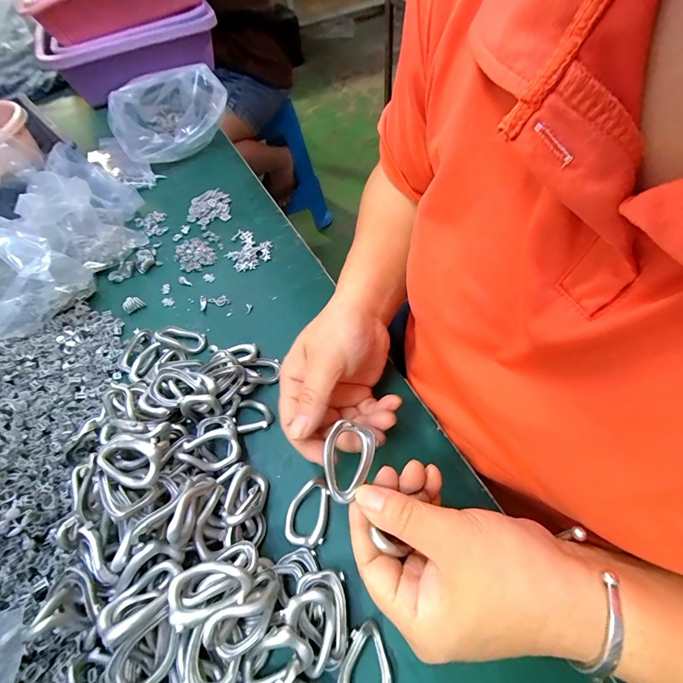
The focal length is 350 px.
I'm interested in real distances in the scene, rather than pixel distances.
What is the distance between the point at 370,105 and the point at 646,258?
6.548 feet

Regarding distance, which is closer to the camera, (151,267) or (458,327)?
(458,327)

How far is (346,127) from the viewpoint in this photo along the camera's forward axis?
1750 millimetres

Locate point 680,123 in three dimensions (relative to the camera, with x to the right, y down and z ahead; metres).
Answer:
(0.111, -0.071, 0.114)

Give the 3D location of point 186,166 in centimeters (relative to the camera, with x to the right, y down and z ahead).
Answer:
(-23.0, -26.0, 51.9)

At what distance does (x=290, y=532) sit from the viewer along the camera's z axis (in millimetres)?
250

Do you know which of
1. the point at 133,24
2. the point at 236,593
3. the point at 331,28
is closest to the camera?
the point at 236,593

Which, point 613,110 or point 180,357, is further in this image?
point 180,357

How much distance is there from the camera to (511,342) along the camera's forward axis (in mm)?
187

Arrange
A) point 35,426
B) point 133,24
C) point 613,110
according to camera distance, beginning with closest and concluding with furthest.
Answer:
point 613,110 < point 35,426 < point 133,24

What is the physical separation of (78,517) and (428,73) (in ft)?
1.144

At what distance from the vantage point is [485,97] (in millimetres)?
165

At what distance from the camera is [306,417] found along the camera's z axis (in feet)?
0.731

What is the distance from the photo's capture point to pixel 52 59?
55.4 cm

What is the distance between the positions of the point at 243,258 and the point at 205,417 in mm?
196

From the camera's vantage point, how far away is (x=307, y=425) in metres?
0.222

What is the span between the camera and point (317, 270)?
38.9cm

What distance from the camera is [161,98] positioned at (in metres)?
0.493

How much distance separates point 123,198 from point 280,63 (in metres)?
0.800

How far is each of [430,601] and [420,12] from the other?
0.972 ft

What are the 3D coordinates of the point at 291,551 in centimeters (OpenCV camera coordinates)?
(-3.5, 14.8, 24.6)

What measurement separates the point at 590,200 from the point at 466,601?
0.168 m

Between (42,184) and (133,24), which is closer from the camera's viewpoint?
(42,184)
